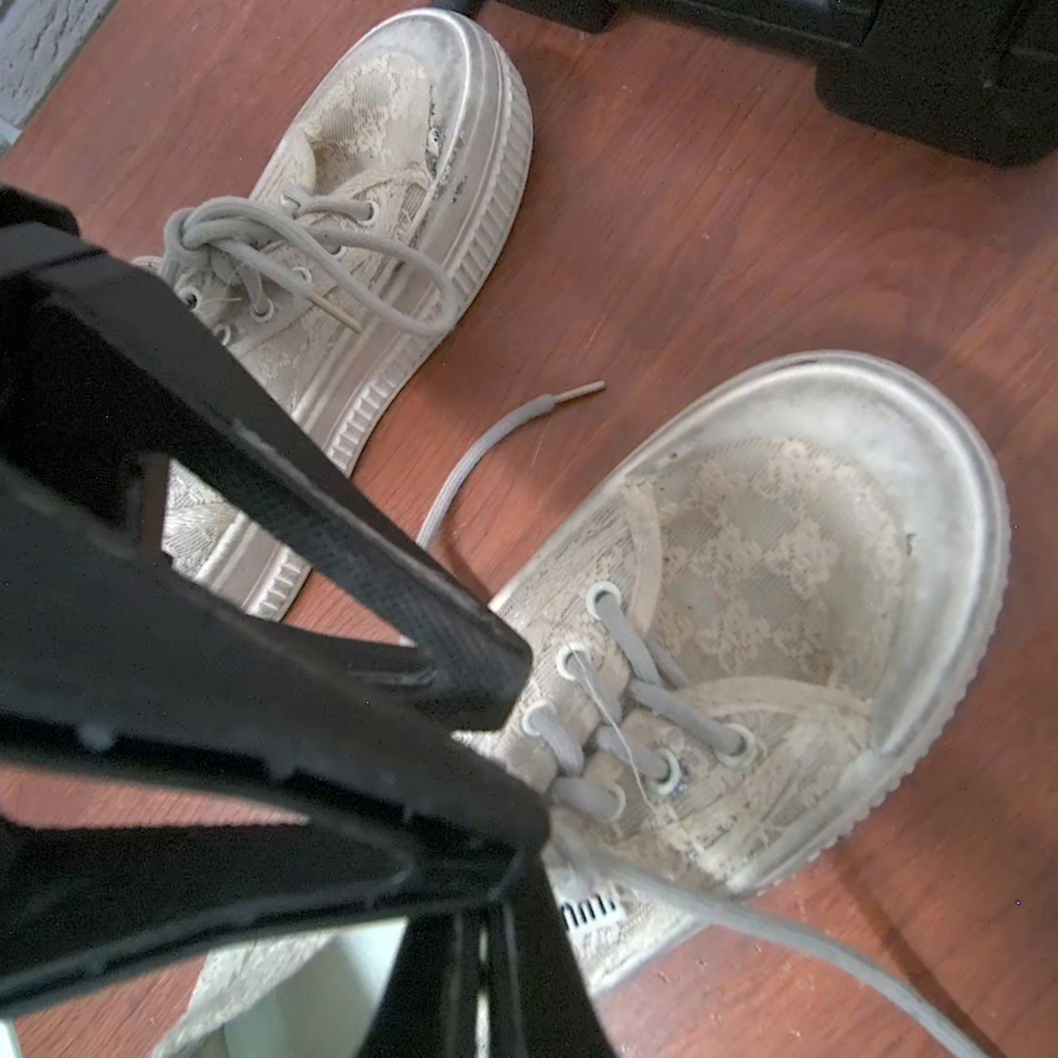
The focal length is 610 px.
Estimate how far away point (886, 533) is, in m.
0.129
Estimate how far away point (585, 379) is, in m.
0.211
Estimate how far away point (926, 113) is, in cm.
17.2
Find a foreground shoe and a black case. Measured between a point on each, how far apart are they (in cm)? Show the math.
Foreground shoe: at (753, 612), depth ≈ 13.9 cm
Black case: at (976, 61), depth ≈ 15.3 cm
Gap across the image ≈ 14.2 cm
Depth gap = 15.3 - 13.9 = 1.4 cm
Straight-line distance = √(gap across the image² + depth gap²) = √(14.2² + 1.4²) = 14.3 cm
